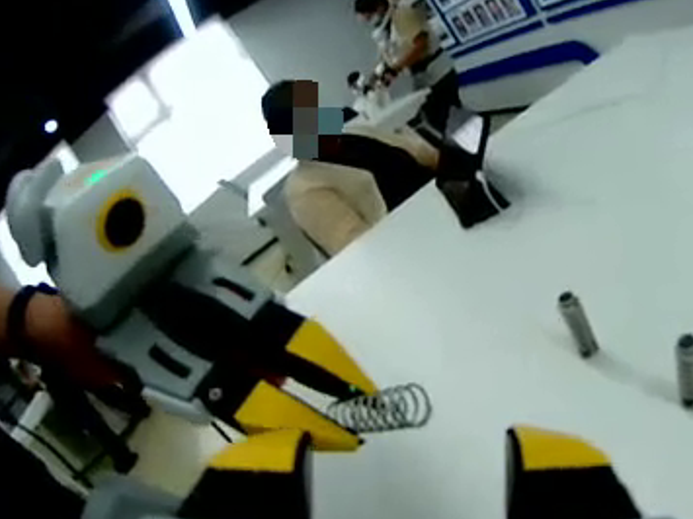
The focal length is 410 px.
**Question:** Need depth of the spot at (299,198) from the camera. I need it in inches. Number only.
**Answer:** 42.2

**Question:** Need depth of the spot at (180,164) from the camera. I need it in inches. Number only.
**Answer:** 163.9

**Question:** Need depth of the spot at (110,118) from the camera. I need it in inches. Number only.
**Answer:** 152.2

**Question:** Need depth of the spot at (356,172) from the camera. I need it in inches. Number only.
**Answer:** 41.8

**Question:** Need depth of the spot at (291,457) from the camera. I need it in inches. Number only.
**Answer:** 3.6

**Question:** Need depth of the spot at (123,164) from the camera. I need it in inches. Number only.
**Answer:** 6.3

